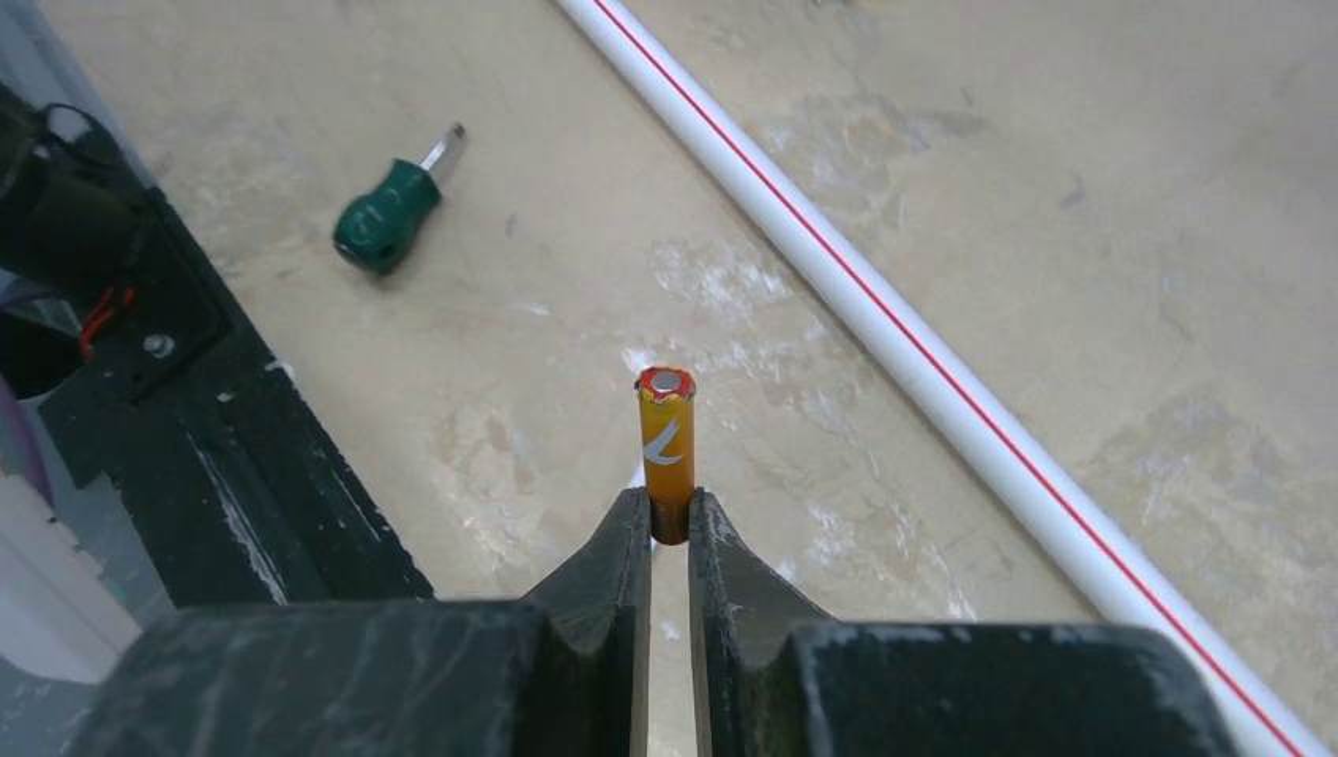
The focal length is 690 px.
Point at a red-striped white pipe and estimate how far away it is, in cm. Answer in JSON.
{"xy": [1122, 582], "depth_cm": 23.6}
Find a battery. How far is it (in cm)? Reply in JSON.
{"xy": [666, 387], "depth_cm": 12.4}
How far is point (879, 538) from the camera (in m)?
0.279
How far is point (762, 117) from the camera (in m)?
0.347
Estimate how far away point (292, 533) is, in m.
0.333
